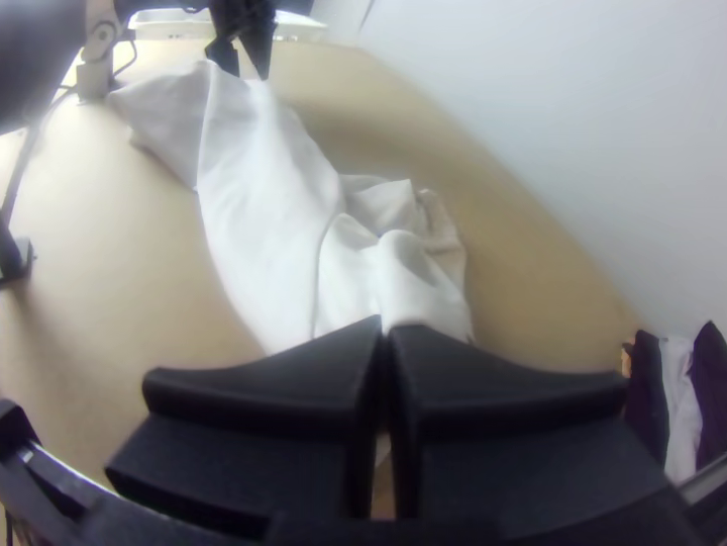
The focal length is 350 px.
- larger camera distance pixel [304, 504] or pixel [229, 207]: pixel [229, 207]
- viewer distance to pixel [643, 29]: 374mm
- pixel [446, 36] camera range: 804mm
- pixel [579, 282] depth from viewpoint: 440mm
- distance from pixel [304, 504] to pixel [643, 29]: 806mm
